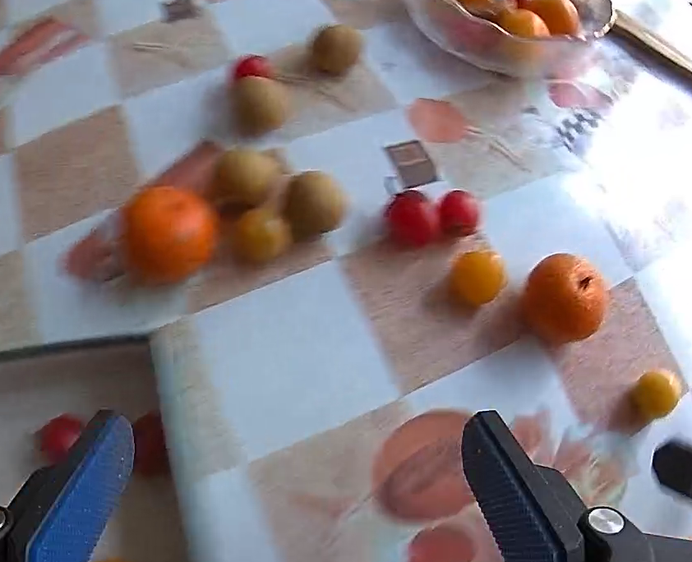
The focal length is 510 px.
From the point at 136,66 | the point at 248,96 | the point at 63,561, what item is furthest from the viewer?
the point at 136,66

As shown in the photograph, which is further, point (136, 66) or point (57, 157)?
point (136, 66)

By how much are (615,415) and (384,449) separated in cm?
10.4

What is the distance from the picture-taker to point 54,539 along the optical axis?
6.7cm

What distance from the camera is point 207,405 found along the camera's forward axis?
7.23 inches

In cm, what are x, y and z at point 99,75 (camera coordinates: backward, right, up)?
(-24.2, -13.5, 11.6)

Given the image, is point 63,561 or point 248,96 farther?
point 248,96

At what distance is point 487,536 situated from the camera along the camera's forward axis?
172mm

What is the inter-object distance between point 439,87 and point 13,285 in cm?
23.3

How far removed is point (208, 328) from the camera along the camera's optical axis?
0.640ft

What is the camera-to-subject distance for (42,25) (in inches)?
10.19

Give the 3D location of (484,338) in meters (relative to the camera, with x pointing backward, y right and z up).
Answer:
(-0.202, 0.057, -0.023)

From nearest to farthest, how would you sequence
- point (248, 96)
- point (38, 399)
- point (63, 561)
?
1. point (63, 561)
2. point (38, 399)
3. point (248, 96)

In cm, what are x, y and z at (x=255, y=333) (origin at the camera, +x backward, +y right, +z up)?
(-19.6, -3.5, -2.1)

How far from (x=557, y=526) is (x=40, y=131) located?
0.277 meters

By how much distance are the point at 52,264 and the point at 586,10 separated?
0.323 metres

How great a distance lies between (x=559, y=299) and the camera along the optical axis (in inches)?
7.33

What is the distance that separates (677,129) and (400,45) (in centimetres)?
18.4

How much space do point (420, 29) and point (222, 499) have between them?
0.263 meters

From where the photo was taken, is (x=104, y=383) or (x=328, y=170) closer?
(x=104, y=383)

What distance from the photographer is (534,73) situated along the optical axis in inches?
9.82

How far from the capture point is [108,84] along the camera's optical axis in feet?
0.788

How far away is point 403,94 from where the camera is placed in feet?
0.814
